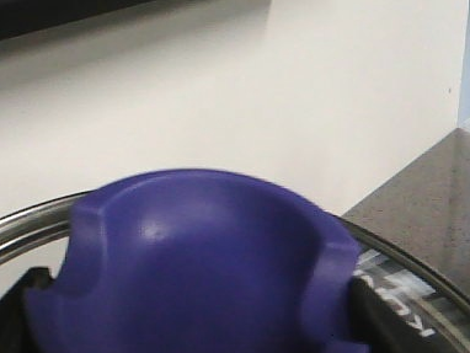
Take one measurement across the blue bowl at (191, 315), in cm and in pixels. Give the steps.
Real span ≈ 5.4 cm
Edges: (28, 318), (347, 291)
Span in the image = √((347 − 28)² + (318 − 291)²) = 320 px
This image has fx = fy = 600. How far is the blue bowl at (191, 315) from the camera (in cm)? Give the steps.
Distance from the camera = focal length × real span / span in the image = 600 × 5.4 / 320 = 10.1 cm
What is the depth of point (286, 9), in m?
0.511
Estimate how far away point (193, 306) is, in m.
0.110
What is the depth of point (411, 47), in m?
0.689
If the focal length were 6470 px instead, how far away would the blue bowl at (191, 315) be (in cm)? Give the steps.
Distance from the camera = focal length × real span / span in the image = 6470 × 5.4 / 320 = 109.2 cm
